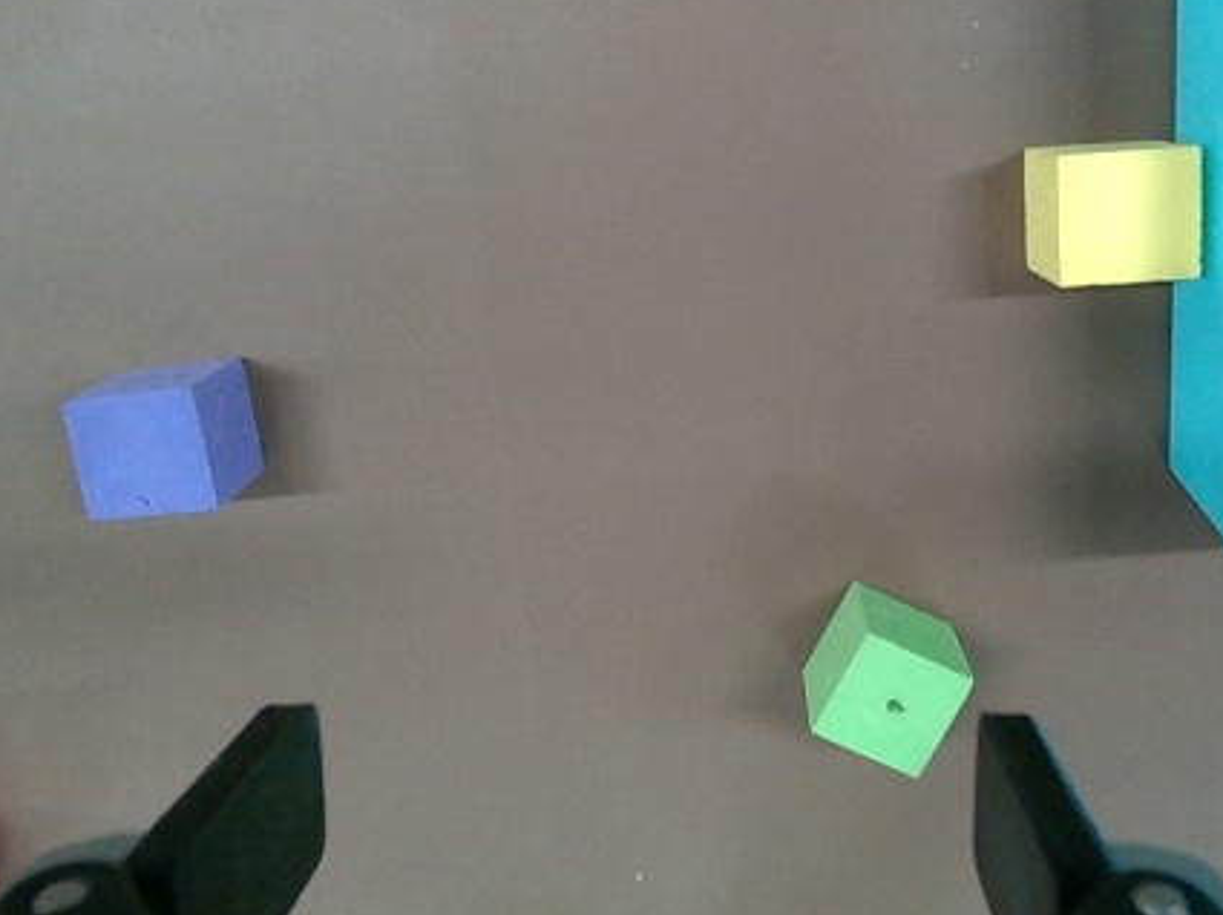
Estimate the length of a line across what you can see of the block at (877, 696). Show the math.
Physical size ≈ 7.8 cm
Endpoints: (852, 748), (922, 610)
Size in the image = √((922 − 852)² + (748 − 610)²) = 155 px
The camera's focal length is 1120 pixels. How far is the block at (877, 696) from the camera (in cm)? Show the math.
Distance = focal length × physical size ÷ size in the image = 1120 × 7.8 ÷ 155 = 56.4 cm
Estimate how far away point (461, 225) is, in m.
0.549
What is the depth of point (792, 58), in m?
0.533
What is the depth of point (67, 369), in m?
0.564
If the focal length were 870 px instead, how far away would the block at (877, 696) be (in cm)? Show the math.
Distance = focal length × physical size ÷ size in the image = 870 × 7.8 ÷ 155 = 43.8 cm
